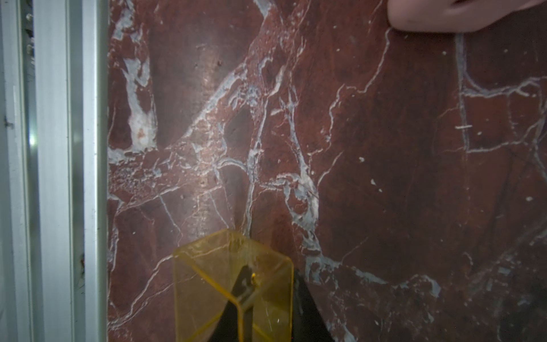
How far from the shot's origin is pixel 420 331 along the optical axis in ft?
0.418

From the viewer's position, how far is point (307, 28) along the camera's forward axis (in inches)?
4.38

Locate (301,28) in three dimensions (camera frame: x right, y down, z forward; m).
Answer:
(0.019, -0.075, 0.111)

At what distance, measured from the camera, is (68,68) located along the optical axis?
4.64 inches

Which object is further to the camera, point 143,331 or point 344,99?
point 143,331

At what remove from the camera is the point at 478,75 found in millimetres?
110

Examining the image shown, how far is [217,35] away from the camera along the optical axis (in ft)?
0.373

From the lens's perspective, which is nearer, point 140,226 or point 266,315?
point 266,315

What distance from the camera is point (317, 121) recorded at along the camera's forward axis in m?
0.116

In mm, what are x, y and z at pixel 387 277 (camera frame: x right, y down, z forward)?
(77, 66, 124)

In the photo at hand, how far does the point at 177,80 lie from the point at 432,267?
0.635 feet

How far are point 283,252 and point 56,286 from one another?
0.159 metres

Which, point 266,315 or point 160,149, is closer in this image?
point 266,315

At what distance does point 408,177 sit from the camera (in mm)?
118

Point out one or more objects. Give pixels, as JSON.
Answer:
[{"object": "clear yellow tray", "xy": [231, 284]}]

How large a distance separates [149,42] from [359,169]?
5.75 inches

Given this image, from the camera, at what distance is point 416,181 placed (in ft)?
0.386

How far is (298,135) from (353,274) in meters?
0.092
